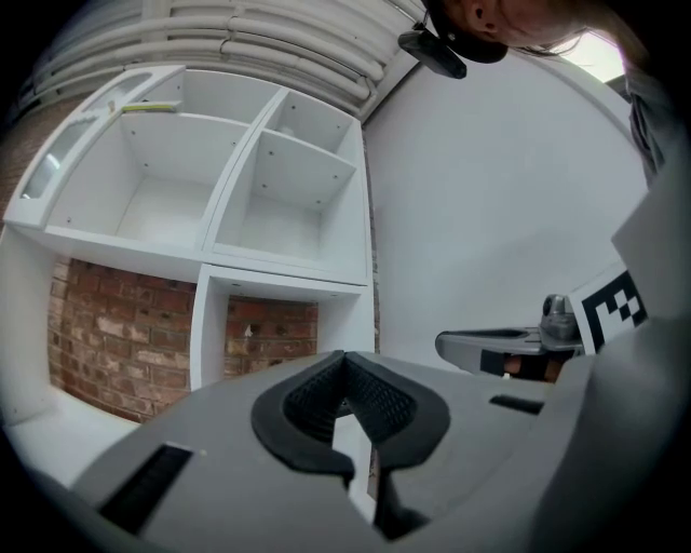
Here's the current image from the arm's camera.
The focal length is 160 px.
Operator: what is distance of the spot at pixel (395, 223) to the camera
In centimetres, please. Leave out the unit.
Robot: 72.9
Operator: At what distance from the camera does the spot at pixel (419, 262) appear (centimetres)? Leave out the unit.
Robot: 59.5
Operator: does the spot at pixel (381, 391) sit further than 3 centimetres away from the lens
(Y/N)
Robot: Y
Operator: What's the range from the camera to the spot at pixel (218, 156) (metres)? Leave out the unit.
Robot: 0.307
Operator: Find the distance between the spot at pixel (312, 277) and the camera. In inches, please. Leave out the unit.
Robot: 10.3
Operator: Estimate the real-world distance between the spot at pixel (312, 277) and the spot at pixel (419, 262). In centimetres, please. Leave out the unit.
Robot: 47.9
